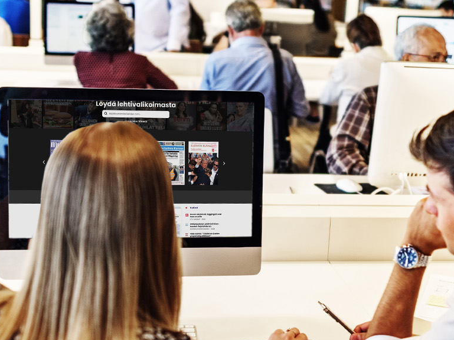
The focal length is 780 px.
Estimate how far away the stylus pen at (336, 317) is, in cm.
170.6
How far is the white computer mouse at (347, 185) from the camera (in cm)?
265.2
